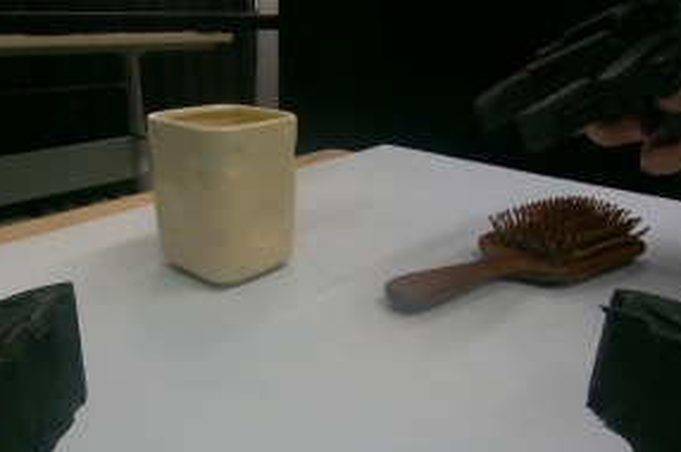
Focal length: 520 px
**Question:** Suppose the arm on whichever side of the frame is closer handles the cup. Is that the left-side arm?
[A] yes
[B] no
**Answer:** [A] yes

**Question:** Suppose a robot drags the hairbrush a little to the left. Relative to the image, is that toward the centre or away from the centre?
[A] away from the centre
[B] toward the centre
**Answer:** [B] toward the centre

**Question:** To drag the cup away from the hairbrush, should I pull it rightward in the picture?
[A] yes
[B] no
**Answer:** [B] no

